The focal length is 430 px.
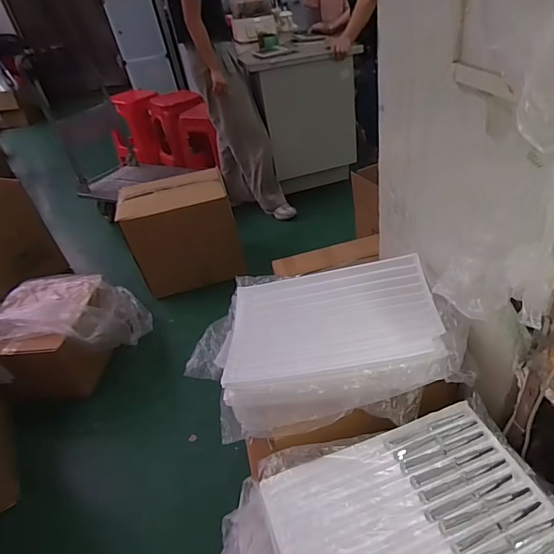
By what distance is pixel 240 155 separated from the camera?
2642 millimetres

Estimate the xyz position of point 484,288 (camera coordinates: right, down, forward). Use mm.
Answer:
(329, 20, 643)

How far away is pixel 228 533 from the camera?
0.692 m

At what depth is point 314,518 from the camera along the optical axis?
64.2 centimetres

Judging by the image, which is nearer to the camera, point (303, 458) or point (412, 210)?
point (303, 458)

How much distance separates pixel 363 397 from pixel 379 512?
8.06 inches

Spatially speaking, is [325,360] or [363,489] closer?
[363,489]

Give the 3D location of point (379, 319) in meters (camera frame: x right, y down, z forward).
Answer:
(0.205, 0.086, 0.819)

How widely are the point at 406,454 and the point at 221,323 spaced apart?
21.19 inches

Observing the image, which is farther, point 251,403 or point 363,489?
point 251,403

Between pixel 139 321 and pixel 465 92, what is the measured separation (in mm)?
1575

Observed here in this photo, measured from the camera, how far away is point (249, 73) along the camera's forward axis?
2.407 m

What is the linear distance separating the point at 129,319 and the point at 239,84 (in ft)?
4.417

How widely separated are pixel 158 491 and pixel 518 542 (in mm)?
1131

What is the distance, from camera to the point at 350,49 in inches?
94.40

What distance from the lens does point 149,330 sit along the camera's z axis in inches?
76.88

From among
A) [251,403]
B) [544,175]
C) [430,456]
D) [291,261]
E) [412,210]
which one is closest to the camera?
[544,175]

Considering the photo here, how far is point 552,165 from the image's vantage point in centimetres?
52.1

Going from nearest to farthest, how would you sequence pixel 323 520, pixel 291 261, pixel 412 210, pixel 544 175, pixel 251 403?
1. pixel 544 175
2. pixel 323 520
3. pixel 251 403
4. pixel 412 210
5. pixel 291 261

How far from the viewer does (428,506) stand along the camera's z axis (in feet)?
2.065

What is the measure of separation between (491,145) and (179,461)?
130.0 cm

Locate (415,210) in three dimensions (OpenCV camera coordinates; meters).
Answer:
(0.327, -0.148, 0.995)

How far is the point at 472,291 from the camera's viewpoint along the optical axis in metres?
0.639
